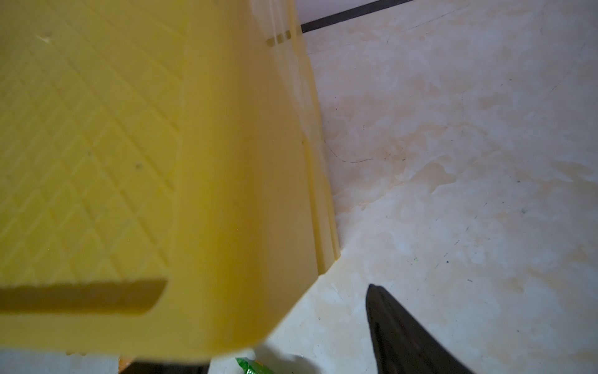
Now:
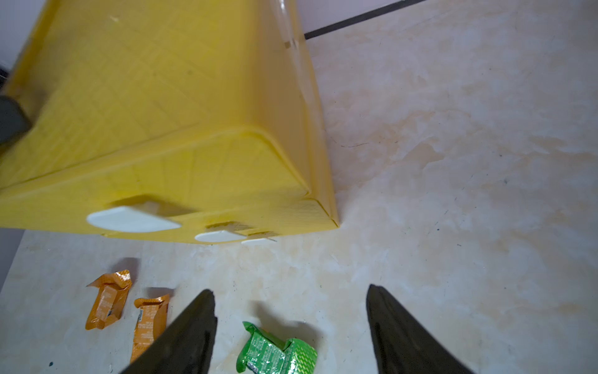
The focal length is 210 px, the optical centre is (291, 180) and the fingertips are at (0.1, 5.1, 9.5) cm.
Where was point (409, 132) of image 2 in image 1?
[417, 149]
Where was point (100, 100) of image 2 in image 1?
[19, 176]
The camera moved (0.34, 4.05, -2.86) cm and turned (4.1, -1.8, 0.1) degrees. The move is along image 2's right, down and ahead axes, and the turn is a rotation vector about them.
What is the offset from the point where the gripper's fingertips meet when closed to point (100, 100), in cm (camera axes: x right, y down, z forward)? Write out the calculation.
In image 1: (19, 176)
Lens distortion: small
Without the rotation = (19, 176) rotated by (-4.1, 1.8, -0.1) degrees = (36, 191)
Parallax in y = 191 - 100 = 91 px
Pixels from centre = 191 - 180 = 11 px
Depth = (focal length × move down - pixels from centre × move ahead) / parallax = (210 × 4.05 - 11 × (-2.86)) / 91 = (850.5 - (-31.46)) / 91 = 881.96 / 91 = 9.7 cm
Right of the camera ≈ -8.8 cm
Down from the camera ≈ -3.4 cm
Offset = (right, down, depth) - fingertips = (-8.8, -3.4, 9.7) - (0.1, 5.1, 9.5) = (-8.9, -8.5, 0.2) cm
Between the fingers? no
